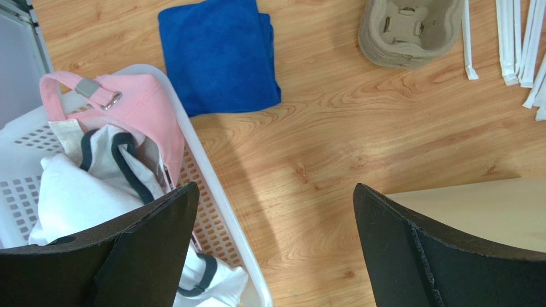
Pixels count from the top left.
> From the camera, how far is the point at (x=226, y=240), in inches? Just the number.
16.6
> Next, the distance between the point at (x=101, y=129) and the point at (x=226, y=240). (in inches) Just the number.
9.1
> How far does the point at (x=296, y=75) lie from the point of view of this shot, in inches? Just the number.
16.6
> How much farther away does the point at (x=373, y=165) sit than the point at (x=96, y=244), in inches? Just the number.
13.8
> Of the point at (x=88, y=178) and the point at (x=405, y=279), which one is farther from the camera?
point at (x=88, y=178)
> How far is it from the point at (x=296, y=75) over to the point at (x=405, y=279), in inches? Just the number.
14.6
> What's the range from the camera to the point at (x=101, y=129), in inches? Just the number.
14.2
